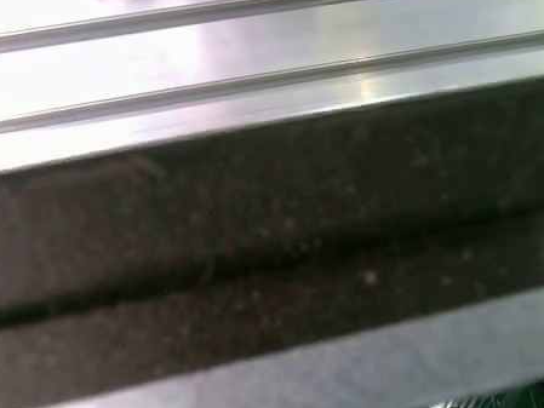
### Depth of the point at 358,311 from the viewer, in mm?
Approx. 28 millimeters.

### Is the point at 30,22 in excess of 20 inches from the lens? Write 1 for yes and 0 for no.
0

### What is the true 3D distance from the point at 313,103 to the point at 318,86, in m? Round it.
Approx. 0.01 meters.

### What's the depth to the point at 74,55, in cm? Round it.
Approx. 22 centimeters.

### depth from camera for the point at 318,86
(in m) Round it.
Approx. 0.23 meters.

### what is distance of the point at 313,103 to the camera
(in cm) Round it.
Approx. 22 centimeters.

